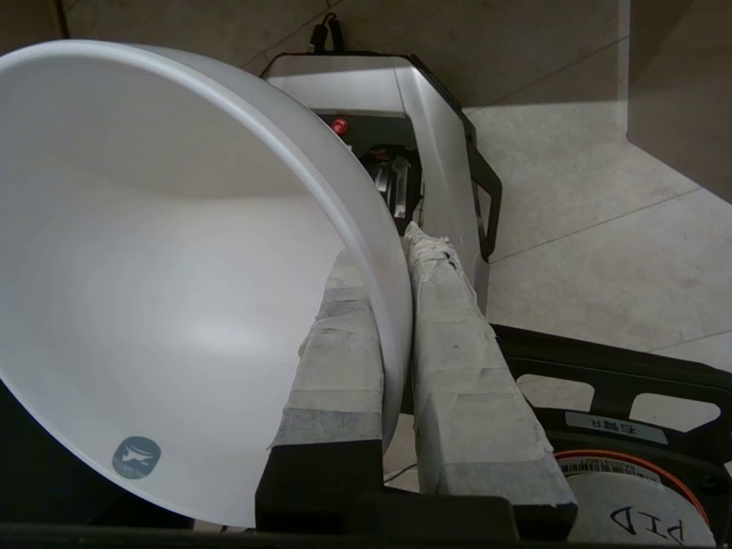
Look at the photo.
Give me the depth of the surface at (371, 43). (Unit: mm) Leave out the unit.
1086

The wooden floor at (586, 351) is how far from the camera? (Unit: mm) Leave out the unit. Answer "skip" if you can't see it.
skip

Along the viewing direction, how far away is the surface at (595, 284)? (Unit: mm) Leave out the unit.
1174

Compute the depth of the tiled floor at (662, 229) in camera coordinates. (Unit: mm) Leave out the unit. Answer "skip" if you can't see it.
1085

